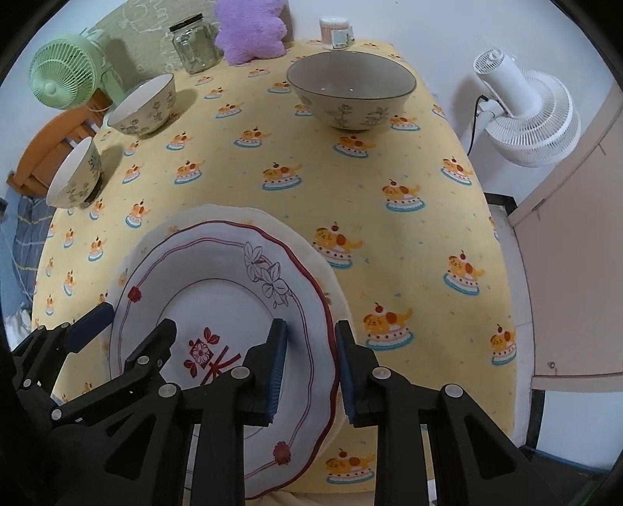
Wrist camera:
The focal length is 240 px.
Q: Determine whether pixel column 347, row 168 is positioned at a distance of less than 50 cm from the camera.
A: yes
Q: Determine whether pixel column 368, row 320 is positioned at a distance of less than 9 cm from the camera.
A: no
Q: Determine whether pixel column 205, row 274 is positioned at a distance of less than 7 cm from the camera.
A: no
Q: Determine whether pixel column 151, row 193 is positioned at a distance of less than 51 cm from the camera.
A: yes
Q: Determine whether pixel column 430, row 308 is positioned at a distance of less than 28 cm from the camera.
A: yes
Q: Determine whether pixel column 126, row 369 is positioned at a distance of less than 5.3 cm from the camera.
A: no
